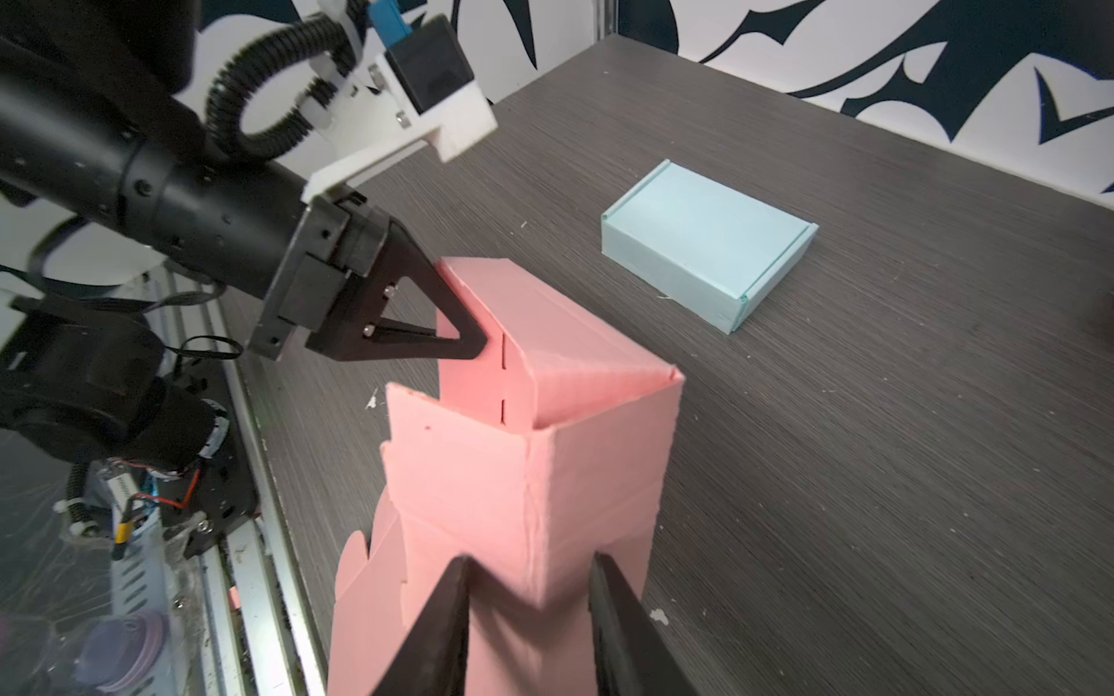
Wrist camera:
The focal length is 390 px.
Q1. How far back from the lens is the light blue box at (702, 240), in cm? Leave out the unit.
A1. 34.1

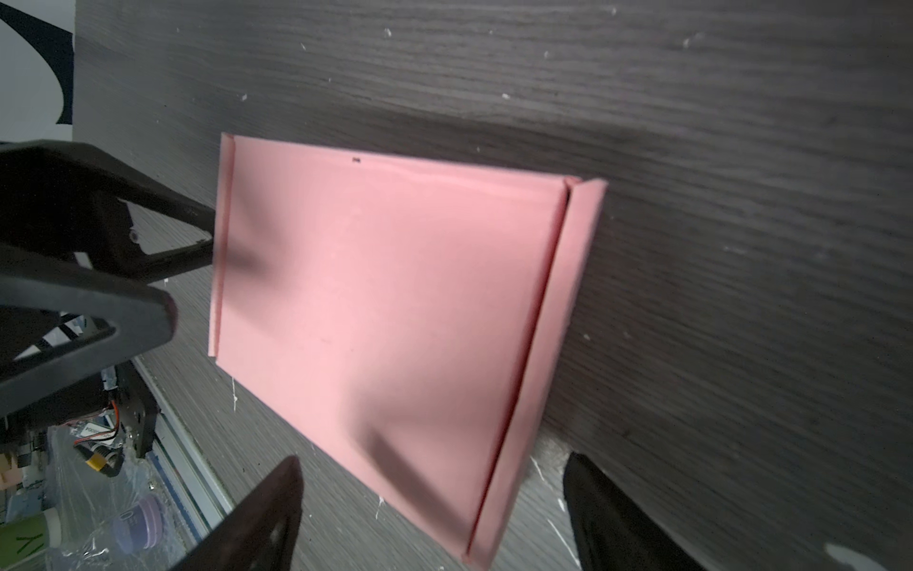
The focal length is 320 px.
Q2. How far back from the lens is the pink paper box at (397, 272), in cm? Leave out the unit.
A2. 9.8

